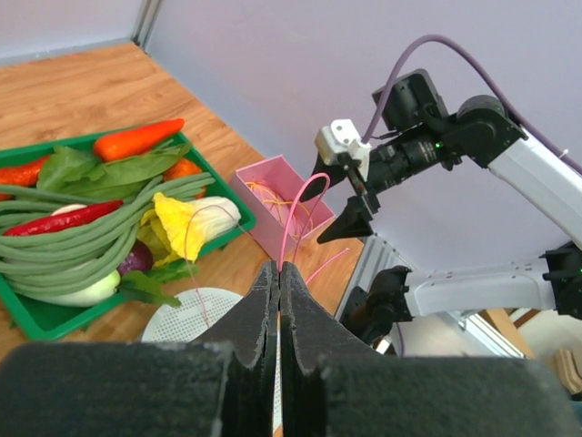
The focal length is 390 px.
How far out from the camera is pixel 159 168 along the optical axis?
0.60 metres

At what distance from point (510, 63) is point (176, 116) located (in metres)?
0.64

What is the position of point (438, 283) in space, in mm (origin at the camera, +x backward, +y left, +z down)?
(-592, -221, 98)

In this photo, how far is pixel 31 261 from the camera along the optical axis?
400mm

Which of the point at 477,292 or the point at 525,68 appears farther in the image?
the point at 525,68

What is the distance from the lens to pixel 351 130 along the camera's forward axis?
0.46m

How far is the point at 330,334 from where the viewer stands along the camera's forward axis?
0.265 feet

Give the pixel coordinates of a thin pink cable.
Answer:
[284, 242]

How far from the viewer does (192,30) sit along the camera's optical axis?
0.89 m

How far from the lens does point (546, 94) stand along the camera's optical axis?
0.71 m

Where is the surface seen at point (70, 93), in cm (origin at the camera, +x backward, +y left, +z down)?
(-68.9, 39.3, -22.3)

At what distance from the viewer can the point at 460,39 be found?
71.7 cm

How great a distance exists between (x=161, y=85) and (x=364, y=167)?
0.58 m

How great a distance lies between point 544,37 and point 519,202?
0.31 metres

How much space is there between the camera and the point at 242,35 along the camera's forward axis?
2.810ft

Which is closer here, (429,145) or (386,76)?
(429,145)

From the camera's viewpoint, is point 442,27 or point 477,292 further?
point 442,27

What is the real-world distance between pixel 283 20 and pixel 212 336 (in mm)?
851
